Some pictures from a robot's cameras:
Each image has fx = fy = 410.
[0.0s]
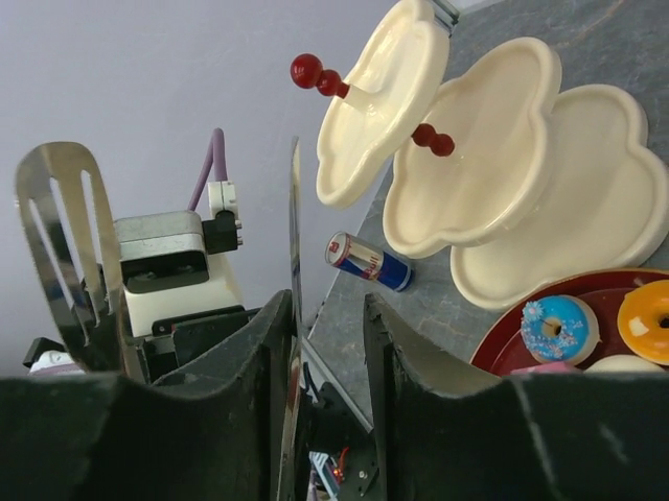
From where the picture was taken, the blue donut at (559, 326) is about 0.38m away.
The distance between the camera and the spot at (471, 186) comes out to 0.39m.
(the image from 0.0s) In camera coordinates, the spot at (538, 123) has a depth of 0.34m.
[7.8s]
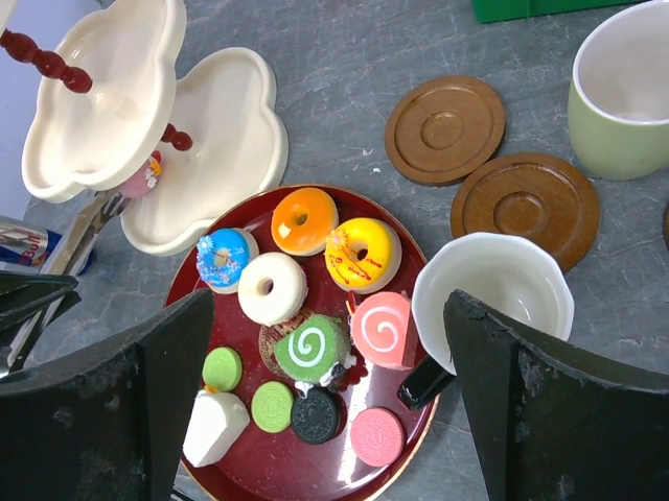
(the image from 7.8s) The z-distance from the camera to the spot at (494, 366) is 0.11m.
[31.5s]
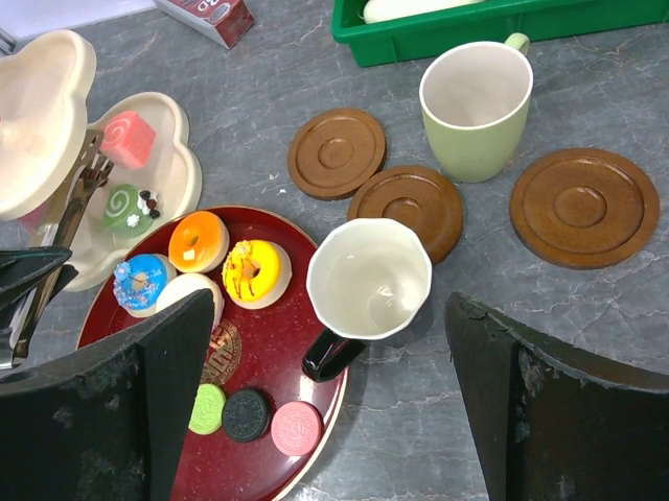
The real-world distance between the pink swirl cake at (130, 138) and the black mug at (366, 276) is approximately 0.30m.
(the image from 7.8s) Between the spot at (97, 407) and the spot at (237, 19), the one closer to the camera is the spot at (97, 407).
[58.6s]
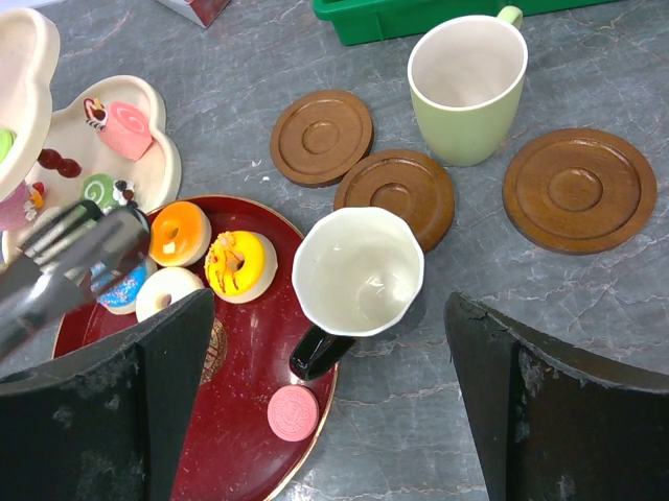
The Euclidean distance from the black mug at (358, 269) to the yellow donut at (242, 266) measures 0.11m.
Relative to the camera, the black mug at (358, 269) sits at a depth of 0.33m.
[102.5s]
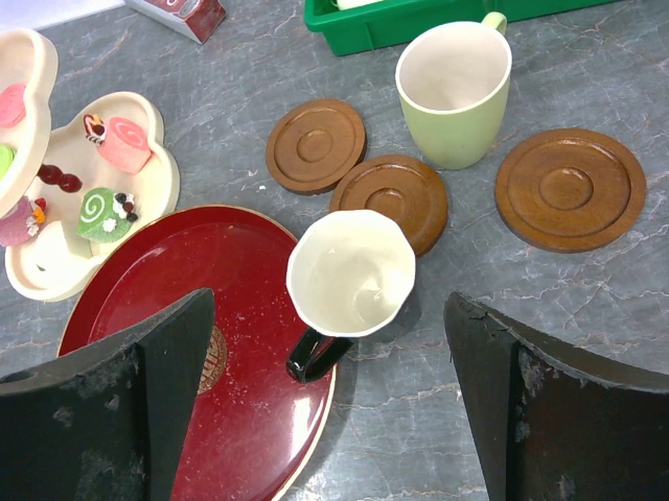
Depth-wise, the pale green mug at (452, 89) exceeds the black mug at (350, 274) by 0.09m.
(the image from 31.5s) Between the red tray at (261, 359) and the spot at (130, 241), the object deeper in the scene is the spot at (130, 241).
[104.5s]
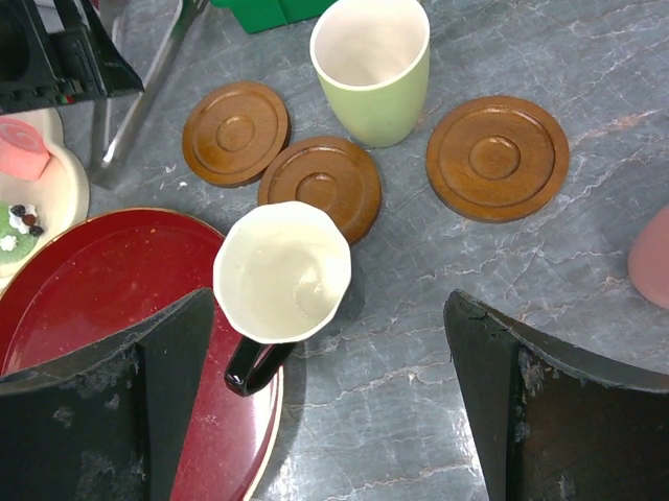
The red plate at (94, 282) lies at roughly 0.39m from the camera.
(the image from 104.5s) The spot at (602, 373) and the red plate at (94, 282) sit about 0.42m from each other.
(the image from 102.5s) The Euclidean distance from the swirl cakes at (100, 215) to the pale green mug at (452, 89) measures 0.38m.
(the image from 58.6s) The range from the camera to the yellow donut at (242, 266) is 0.37m.
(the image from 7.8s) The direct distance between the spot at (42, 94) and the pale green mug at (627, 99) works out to 0.56m.
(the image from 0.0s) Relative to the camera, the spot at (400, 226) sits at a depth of 0.48m.
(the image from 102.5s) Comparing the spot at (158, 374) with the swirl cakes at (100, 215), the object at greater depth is the swirl cakes at (100, 215).
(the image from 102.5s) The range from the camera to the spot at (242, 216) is 0.41m.
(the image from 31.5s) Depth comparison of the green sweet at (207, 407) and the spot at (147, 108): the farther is the spot at (147, 108).
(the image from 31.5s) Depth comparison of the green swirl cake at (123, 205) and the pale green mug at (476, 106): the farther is the green swirl cake.
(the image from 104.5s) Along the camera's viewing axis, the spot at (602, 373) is 0.07m out.
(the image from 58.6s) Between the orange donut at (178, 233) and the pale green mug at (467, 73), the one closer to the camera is the pale green mug.
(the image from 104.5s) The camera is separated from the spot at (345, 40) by 0.31m.
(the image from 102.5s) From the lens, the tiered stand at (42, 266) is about 0.46m away.
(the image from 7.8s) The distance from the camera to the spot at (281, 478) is 0.36m.
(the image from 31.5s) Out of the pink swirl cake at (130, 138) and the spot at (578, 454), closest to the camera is the spot at (578, 454).
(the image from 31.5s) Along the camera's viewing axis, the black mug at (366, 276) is 0.34m out.
